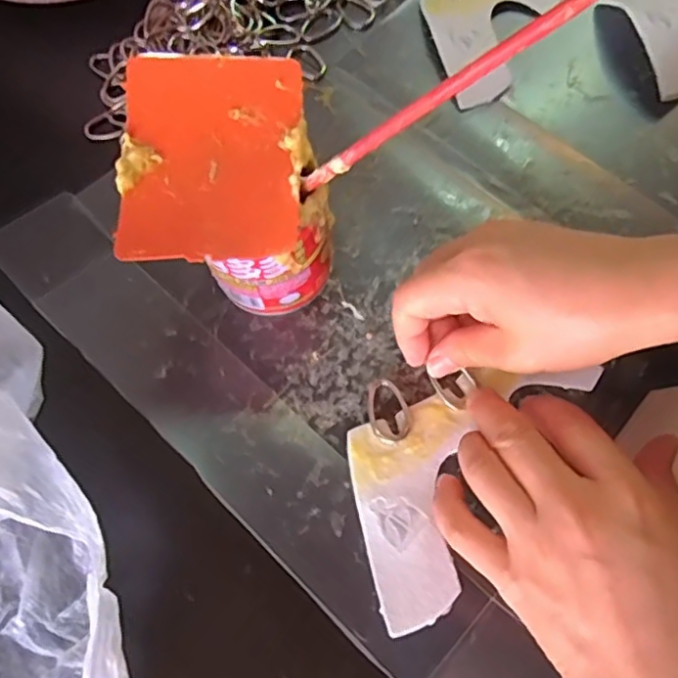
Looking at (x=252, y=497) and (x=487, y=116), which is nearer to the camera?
(x=252, y=497)

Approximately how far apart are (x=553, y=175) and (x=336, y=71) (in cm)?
14.9

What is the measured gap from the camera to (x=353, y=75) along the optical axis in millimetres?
385

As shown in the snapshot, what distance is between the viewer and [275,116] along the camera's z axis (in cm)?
28.9

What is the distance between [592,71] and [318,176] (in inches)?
8.41

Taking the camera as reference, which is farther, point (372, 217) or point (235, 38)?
point (235, 38)

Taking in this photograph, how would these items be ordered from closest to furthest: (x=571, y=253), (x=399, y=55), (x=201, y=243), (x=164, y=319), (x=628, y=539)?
(x=628, y=539), (x=571, y=253), (x=201, y=243), (x=164, y=319), (x=399, y=55)

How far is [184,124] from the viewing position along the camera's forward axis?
289 millimetres

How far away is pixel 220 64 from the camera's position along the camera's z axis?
289 millimetres

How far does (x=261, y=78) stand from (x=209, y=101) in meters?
0.03

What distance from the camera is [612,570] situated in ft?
0.69

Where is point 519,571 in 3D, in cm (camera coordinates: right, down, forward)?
(6.9, 8.9, 23.1)

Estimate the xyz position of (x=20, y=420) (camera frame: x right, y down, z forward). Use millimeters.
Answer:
(-138, 35, 271)

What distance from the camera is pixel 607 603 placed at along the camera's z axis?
8.22 inches

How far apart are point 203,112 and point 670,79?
264 mm

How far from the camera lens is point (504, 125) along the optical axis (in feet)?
1.19

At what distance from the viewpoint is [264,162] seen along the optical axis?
282 mm

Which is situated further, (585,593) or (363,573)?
(363,573)

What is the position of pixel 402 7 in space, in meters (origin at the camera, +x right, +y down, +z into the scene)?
(0.041, -0.214, 0.406)

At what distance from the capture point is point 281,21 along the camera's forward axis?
0.41 meters

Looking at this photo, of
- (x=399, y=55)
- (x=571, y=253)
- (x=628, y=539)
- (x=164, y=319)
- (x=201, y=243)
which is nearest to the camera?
(x=628, y=539)

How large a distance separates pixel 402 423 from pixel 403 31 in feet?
0.82

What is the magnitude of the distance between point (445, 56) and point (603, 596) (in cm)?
31.2
